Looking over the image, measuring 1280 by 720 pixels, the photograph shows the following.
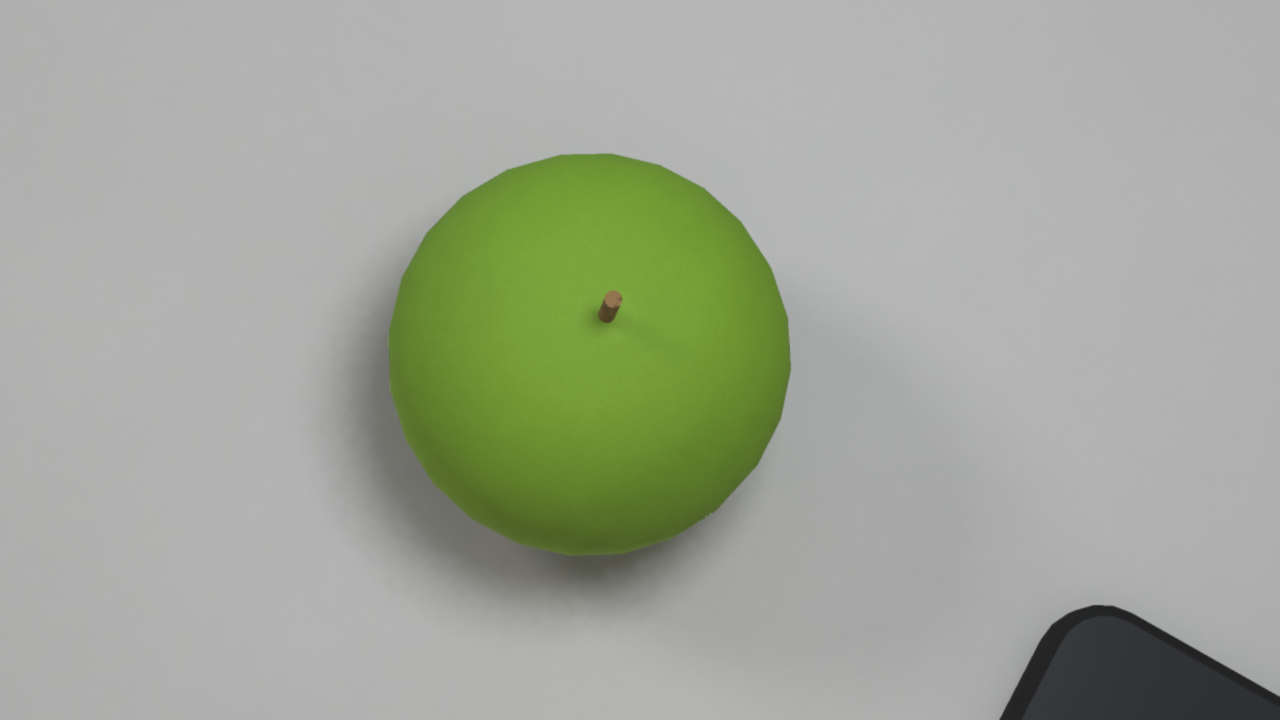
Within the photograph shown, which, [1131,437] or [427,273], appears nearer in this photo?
[427,273]

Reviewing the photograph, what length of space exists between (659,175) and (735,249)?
16 mm

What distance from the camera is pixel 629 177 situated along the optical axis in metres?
0.415

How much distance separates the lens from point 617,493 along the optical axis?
0.407 meters

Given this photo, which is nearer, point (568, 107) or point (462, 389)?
point (462, 389)

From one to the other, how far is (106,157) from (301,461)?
0.060 m

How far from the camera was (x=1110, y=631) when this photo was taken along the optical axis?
1.477ft

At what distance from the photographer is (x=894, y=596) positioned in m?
0.456

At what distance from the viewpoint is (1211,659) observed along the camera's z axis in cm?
45.2

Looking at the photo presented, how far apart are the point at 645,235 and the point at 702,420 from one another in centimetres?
2.8

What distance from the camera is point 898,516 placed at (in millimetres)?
459

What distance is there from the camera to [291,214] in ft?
1.502

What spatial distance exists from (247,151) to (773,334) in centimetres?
10.0

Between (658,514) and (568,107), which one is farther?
(568,107)

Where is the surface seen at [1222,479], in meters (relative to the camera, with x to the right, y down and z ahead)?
(0.097, 0.020, 0.466)

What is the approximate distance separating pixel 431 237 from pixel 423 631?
0.068 m

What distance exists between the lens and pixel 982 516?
46.0 cm

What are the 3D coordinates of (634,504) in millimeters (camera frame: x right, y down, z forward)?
(-1, 21, 409)

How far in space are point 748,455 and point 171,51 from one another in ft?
0.402

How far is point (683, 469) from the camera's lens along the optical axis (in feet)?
1.339

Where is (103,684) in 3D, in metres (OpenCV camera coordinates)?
(-0.085, 0.051, 0.440)
